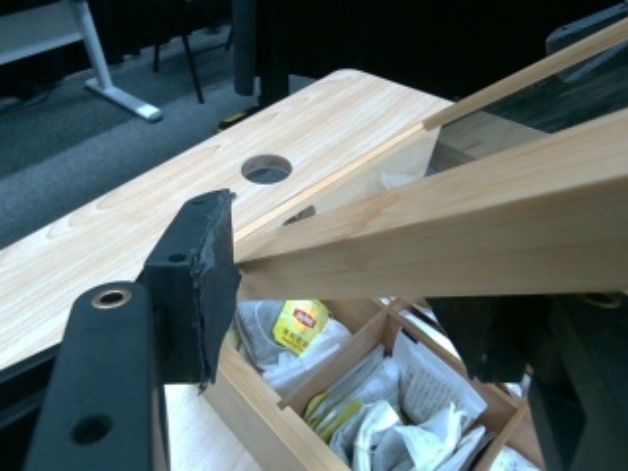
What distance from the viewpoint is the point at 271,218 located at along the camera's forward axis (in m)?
0.248

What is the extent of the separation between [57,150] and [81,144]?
0.085 meters

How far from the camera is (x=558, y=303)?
0.070 metres

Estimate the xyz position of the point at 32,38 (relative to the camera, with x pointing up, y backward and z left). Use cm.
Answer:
(75.9, -158.5, 108.4)

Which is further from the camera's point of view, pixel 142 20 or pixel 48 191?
pixel 142 20

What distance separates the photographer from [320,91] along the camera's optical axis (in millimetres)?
542

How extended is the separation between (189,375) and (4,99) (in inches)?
87.65

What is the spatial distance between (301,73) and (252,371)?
4.657 ft

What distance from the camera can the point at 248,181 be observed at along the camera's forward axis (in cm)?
40.4

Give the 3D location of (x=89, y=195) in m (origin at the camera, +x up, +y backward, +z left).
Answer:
(0.134, -1.384, 0.748)

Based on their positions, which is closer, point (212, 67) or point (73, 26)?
point (73, 26)

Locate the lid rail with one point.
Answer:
(493, 218)

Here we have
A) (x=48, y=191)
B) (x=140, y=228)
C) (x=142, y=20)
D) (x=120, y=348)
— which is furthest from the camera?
(x=142, y=20)

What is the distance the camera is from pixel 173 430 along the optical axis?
23.6cm

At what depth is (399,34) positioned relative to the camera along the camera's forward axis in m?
1.163

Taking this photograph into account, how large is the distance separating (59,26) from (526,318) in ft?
6.815

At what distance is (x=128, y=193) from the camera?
1.266 ft

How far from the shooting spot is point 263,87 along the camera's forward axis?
1534 millimetres
